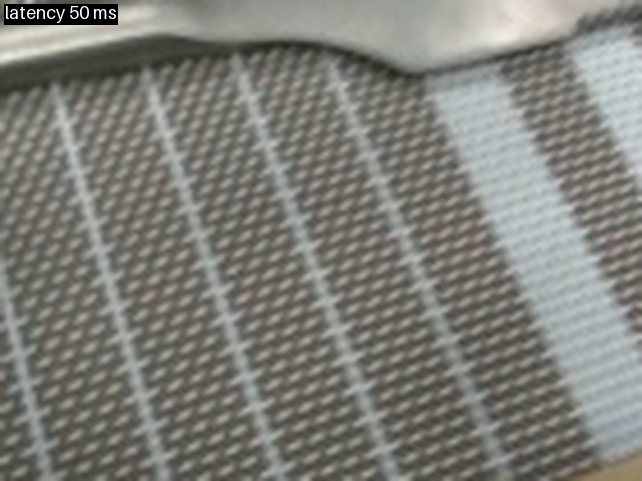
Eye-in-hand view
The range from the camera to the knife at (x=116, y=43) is 13.5 centimeters.
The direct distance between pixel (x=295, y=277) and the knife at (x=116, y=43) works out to 4.1 centimeters.
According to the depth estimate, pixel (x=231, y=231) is 13.2 centimeters from the camera.
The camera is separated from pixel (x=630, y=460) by 12.6 centimeters.
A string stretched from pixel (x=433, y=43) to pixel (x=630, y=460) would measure 6.1 centimeters.
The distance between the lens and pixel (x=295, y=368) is 12.6 centimeters.
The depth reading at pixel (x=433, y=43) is 14.2 centimeters.
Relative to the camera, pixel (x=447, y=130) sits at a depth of 14.0 centimeters.
